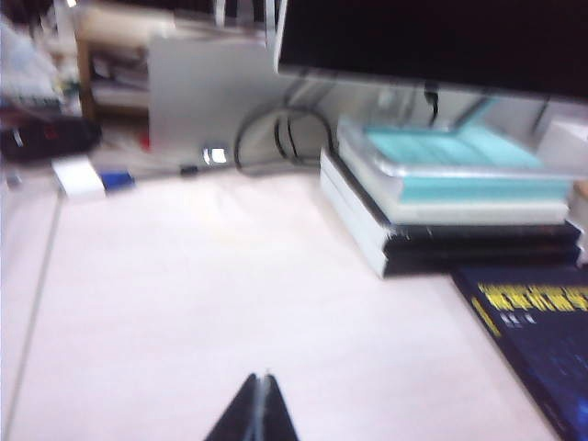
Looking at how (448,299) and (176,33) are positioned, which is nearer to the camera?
(448,299)

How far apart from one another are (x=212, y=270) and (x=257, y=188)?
0.18 meters

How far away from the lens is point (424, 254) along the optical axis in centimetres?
45.4

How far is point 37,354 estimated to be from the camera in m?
0.30

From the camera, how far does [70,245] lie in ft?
1.32

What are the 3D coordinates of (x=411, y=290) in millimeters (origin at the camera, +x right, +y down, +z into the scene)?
(115, 73, 441)

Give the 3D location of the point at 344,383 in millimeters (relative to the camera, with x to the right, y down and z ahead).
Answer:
(34, 128, 329)

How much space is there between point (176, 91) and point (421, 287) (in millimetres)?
378

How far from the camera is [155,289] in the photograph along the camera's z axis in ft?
1.23

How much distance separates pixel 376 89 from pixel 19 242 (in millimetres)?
445

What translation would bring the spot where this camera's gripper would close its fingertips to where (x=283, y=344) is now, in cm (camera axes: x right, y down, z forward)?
(-0.6, 6.5, 25.4)

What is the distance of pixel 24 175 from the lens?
1.570 ft

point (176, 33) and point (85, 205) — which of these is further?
point (176, 33)

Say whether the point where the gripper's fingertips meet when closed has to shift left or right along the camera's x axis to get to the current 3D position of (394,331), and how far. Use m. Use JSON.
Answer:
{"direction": "right", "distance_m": 0.095}

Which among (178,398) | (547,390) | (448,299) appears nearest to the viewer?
(178,398)

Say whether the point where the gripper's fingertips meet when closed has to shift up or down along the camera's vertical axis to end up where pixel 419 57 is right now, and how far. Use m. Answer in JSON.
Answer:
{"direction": "up", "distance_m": 0.203}

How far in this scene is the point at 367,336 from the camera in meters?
0.38

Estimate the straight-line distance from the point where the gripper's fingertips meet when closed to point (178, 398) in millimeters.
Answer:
230

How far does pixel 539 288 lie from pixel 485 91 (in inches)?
8.91

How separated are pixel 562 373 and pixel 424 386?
12.0 cm

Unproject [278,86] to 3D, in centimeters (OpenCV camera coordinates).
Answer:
(-3.1, -18.0, 55.6)

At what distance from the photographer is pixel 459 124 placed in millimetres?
588

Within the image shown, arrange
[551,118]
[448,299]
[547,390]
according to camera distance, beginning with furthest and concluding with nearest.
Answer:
1. [551,118]
2. [448,299]
3. [547,390]

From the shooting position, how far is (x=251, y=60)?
1.725ft

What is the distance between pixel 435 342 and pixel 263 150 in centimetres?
35.3

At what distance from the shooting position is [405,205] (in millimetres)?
452

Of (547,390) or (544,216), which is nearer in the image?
(547,390)
